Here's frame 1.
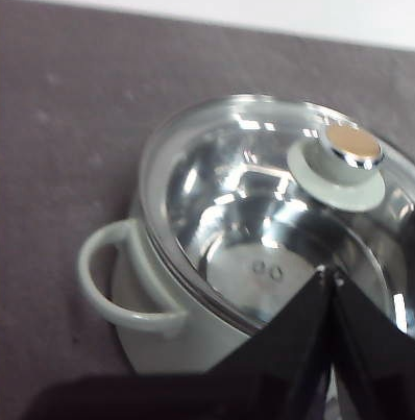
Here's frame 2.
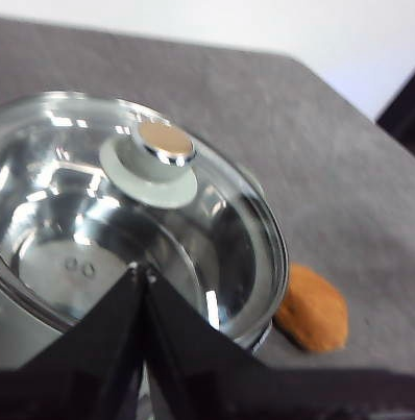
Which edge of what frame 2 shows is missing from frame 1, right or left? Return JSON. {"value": "right"}
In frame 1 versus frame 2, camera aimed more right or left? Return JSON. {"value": "left"}
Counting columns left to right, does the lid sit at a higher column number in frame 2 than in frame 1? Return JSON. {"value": "no"}
